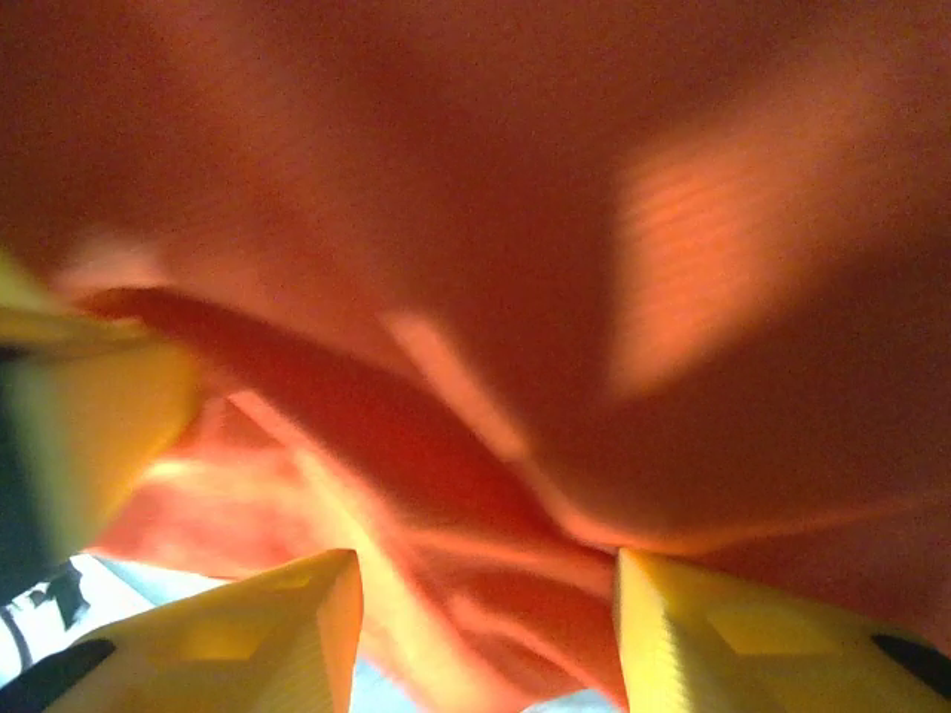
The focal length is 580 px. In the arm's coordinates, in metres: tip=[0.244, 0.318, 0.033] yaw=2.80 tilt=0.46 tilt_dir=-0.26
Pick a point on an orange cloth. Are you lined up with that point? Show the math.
Orange cloth: pixel (626, 244)
Spot straight below the gripper: (525, 515)
Offset right in the image ≈ 0.013 m
Offset up in the image ≈ 0.052 m
Image right, in the arm's axes = (cos(yaw), sin(yaw)) = (cos(2.80), sin(2.80)) = (-0.942, 0.335)
Image up, in the arm's axes = (-sin(yaw), cos(yaw)) = (-0.335, -0.942)
Move = offset right × image right + offset up × image up = 0.013 × (-0.942, 0.335) + 0.052 × (-0.335, -0.942) = (-0.030, -0.045) m
New position = tip + move = (0.244, 0.318) + (-0.030, -0.045) = (0.214, 0.273) m
Distance to move = √((-0.030)² + (-0.045)²) = 0.054 m
Lined up (within 0.02 m)? 0.054 ≥ 0.02, so no
